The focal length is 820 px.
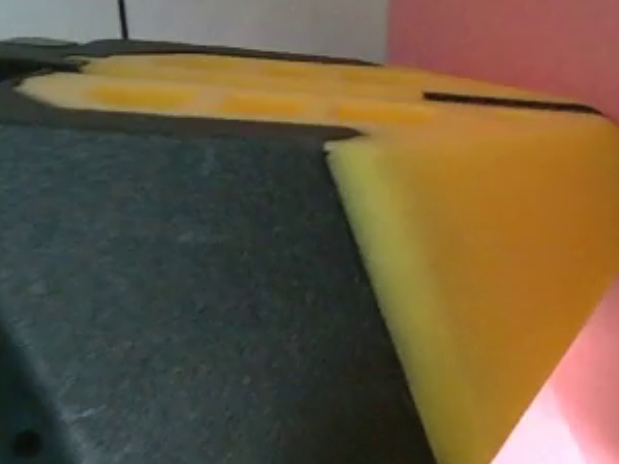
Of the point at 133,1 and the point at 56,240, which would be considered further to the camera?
the point at 133,1

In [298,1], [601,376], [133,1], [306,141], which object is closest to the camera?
[306,141]

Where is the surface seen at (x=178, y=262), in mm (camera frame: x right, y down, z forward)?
(-11, 3, 70)

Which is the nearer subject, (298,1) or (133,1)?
(298,1)

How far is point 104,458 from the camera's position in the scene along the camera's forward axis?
7.7 centimetres

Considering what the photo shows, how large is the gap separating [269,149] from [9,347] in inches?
1.16

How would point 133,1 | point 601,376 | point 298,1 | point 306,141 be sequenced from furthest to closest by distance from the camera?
point 133,1 → point 298,1 → point 601,376 → point 306,141

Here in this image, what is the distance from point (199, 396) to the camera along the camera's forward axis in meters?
0.075

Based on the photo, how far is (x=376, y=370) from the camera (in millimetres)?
73

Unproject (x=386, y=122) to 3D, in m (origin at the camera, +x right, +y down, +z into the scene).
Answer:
(0.007, -0.010, 0.077)

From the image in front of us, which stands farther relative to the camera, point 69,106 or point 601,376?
point 601,376

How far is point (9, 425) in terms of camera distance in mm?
82

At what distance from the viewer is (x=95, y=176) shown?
68 millimetres

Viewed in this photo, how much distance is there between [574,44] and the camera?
0.099 metres

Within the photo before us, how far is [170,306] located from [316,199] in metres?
0.016

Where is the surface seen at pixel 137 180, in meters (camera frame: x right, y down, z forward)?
(-0.014, -0.004, 0.068)

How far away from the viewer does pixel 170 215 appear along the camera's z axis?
0.069m

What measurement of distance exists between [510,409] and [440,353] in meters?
0.012

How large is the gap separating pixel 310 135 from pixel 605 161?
35mm

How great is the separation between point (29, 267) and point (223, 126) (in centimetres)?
2.0

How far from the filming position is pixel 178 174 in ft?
0.223

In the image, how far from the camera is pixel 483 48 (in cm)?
11.1
